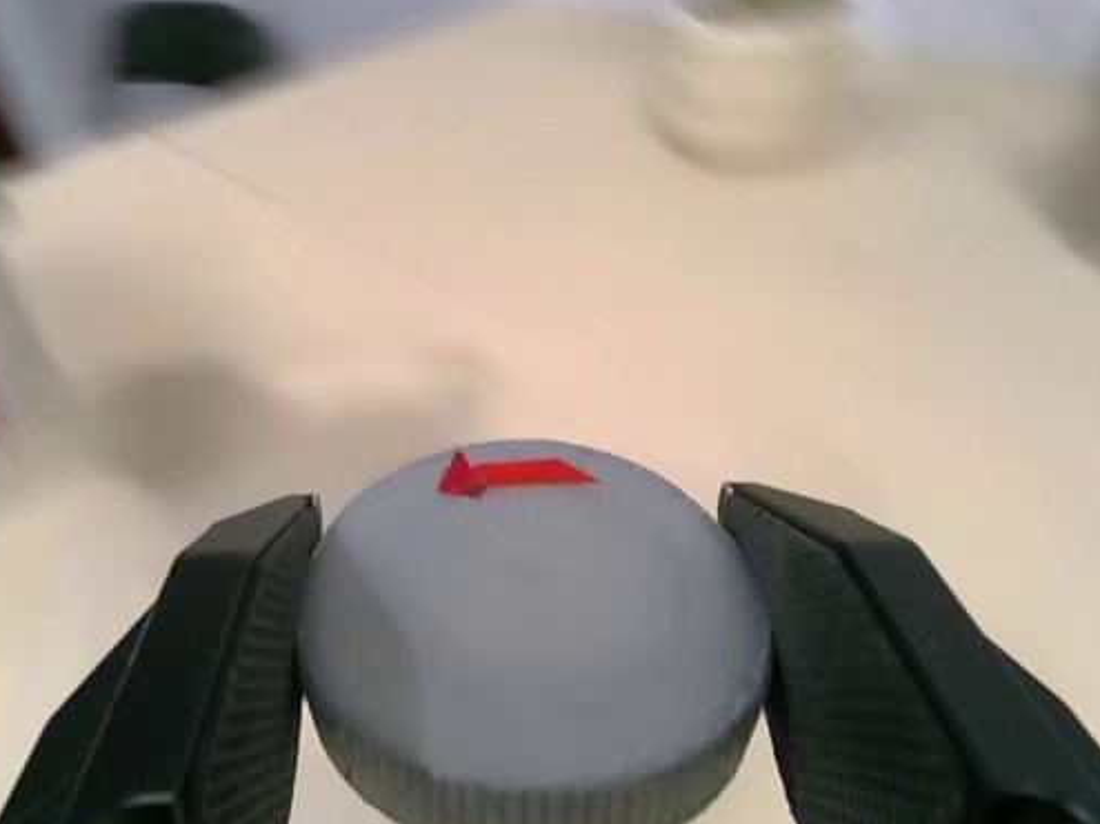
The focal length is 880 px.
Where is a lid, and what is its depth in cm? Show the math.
Position in the image: (532, 665)
Endpoints: (301, 650), (767, 650)
Span in pixels = 767 − 301 = 466 px
Physical span ≈ 4.4 cm
Depth = focal length × physical span / span in pixels = 880 × 4.4 / 466 = 8.3 cm
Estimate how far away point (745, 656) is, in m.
0.081
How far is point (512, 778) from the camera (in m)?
0.070
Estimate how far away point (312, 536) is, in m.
0.095
